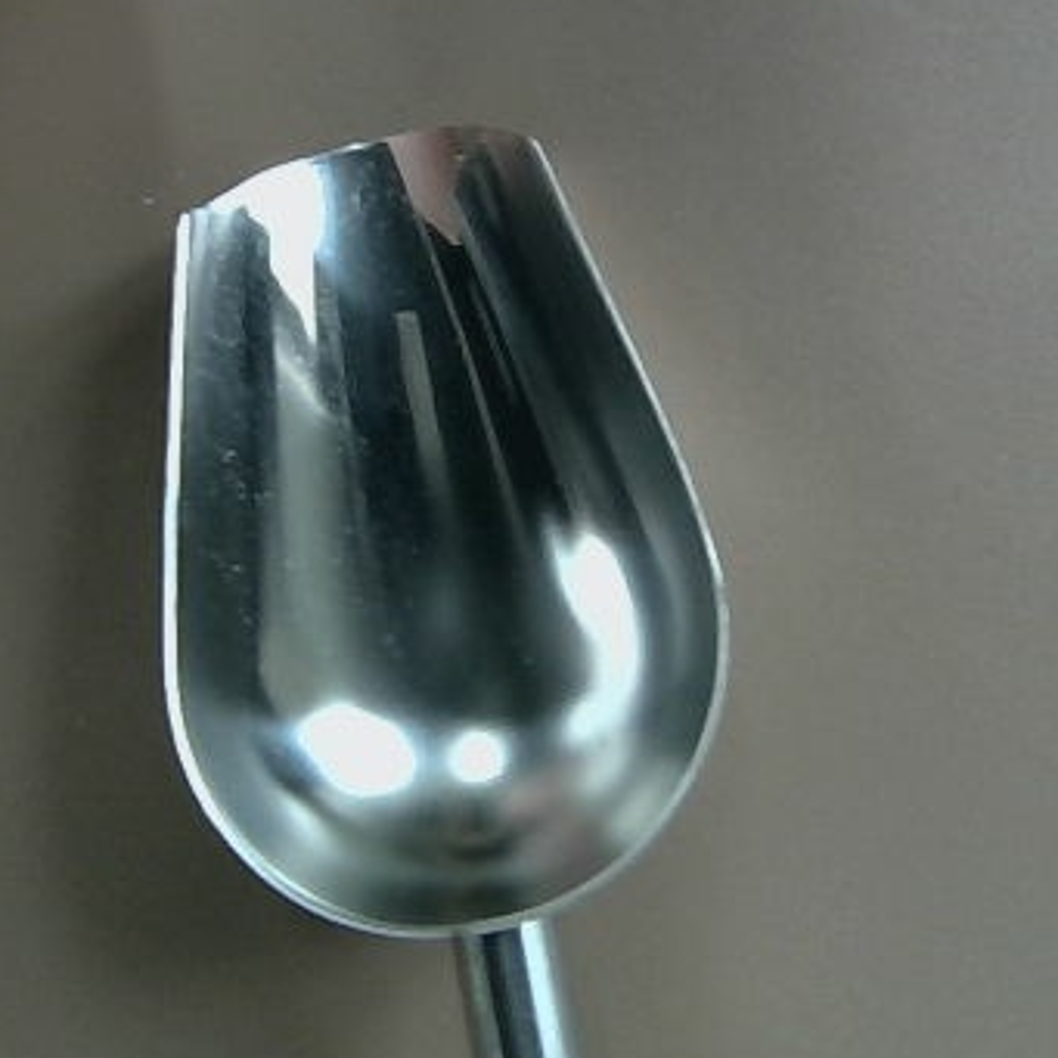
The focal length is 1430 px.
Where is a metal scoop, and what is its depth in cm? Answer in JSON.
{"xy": [445, 612], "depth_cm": 26.5}
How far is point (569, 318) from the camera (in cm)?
26.2
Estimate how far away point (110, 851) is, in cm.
29.2
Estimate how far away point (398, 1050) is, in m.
0.286
